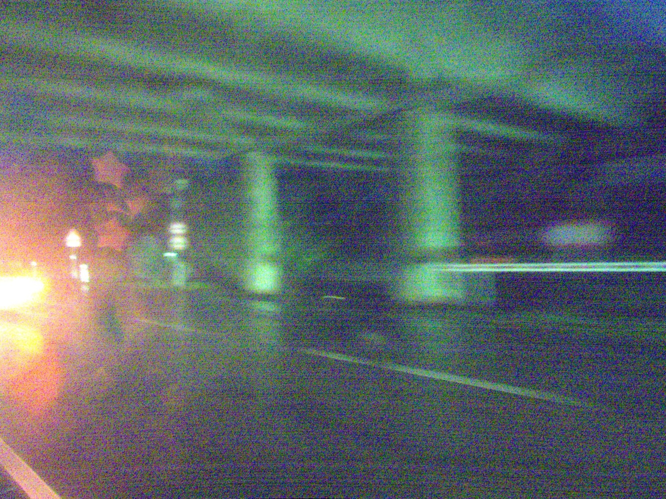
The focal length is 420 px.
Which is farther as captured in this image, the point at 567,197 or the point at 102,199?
the point at 102,199

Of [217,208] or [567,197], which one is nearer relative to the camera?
[567,197]

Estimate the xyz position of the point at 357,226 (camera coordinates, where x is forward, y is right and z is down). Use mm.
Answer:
(23531, 1329, -1248)

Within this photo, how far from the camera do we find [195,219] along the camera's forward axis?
30.4 meters

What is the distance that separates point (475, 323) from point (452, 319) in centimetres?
56

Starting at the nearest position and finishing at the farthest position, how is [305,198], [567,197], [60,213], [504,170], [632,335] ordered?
[632,335] → [567,197] → [504,170] → [305,198] → [60,213]

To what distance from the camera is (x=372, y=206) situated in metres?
25.5

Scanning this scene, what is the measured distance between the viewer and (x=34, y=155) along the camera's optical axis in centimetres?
5058

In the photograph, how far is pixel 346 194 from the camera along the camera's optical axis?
1059 inches

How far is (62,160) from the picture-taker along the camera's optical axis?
42.1 m

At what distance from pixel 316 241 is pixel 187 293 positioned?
370 inches

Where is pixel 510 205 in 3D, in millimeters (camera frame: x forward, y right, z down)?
(19294, 7935, -1926)

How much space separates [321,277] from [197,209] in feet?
46.9

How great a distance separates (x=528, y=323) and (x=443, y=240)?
3.66m

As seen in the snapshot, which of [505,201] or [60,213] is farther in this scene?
[60,213]

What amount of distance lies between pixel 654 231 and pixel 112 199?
1283 inches

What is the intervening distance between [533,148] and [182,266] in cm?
1979

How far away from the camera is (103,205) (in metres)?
29.5

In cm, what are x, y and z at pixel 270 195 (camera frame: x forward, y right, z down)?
(1577, -240, -202)

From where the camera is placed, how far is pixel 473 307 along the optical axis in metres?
10.0

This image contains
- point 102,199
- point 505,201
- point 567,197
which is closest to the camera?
point 567,197

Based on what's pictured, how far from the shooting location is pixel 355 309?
1109 centimetres

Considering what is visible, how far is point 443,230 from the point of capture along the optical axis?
11.5 metres
